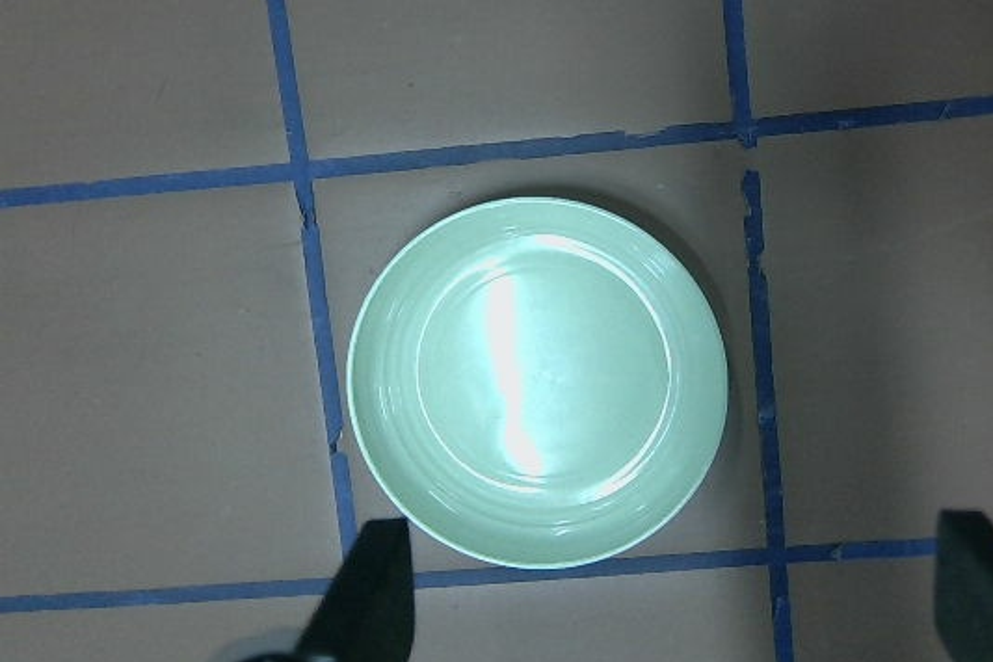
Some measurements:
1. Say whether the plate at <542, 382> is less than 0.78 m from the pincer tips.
yes
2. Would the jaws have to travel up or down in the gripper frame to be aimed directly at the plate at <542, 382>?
down
